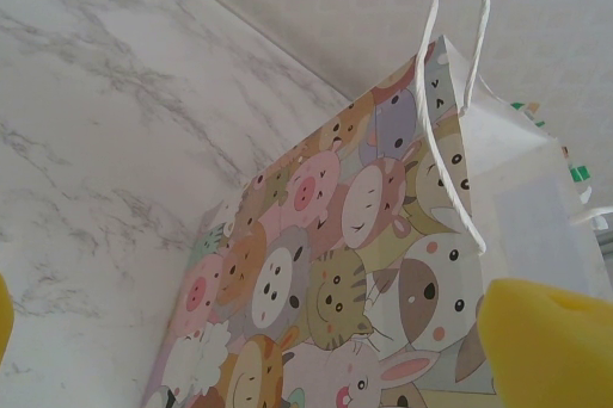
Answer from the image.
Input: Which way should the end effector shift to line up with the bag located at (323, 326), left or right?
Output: For the bag, it's right.
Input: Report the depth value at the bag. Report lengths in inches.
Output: 8.8 inches from the camera.
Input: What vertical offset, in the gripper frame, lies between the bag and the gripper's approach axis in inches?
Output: Roughly 4.3 inches down.
